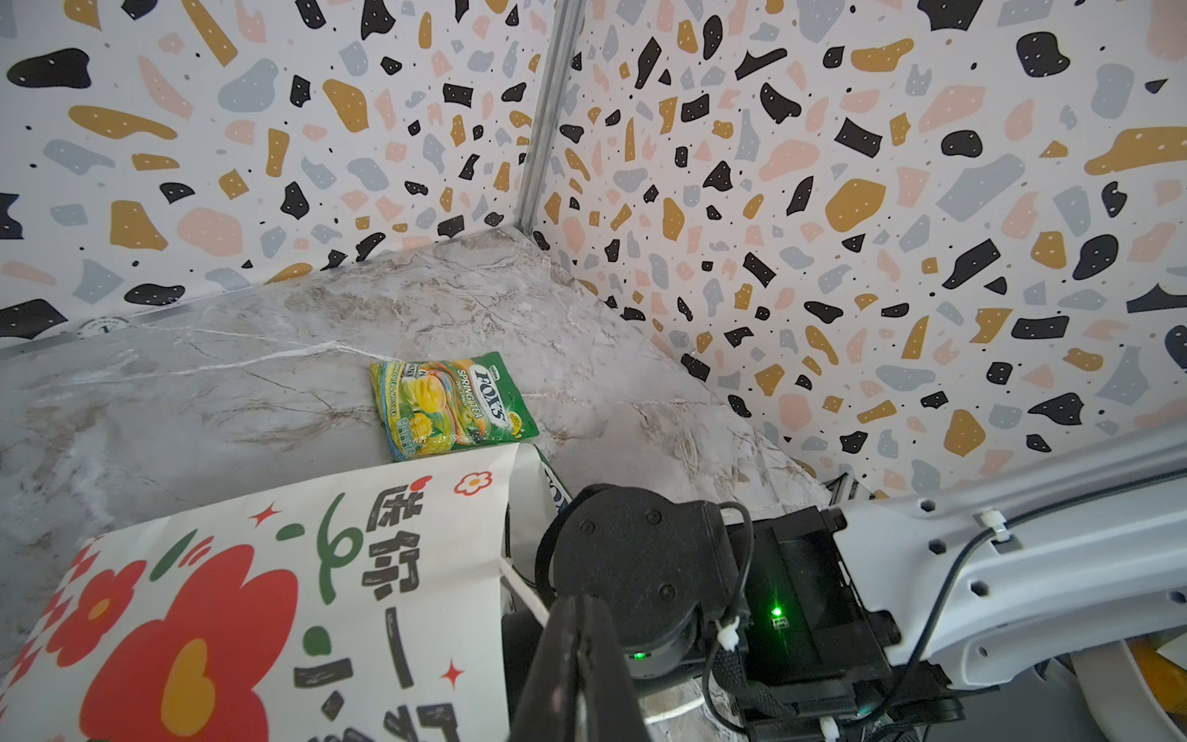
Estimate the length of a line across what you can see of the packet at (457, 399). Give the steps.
Physical size: about 16.3 cm
Edges: (379, 413), (517, 390)
Apparent size = sqrt((517 - 379)^2 + (413 - 390)^2) = 140 px
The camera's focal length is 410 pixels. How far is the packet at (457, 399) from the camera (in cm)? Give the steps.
Distance from the camera = focal length * physical size / apparent size = 410 * 16.3 / 140 = 47.7 cm
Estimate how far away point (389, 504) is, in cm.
18.6
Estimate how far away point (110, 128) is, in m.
0.366
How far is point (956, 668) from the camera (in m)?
0.185
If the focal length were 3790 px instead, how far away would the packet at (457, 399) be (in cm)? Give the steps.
Distance from the camera = focal length * physical size / apparent size = 3790 * 16.3 / 140 = 441.3 cm
